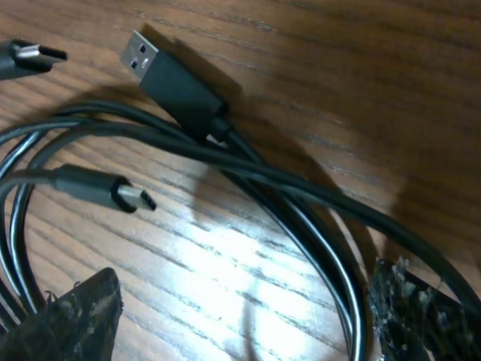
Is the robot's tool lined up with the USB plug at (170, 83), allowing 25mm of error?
No.
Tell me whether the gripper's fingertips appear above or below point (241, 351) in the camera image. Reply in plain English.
The gripper's fingertips appear above point (241, 351) in the camera image.
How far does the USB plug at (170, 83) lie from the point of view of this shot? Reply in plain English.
It's roughly 106mm from the lens.
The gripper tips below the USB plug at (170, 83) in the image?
Yes.
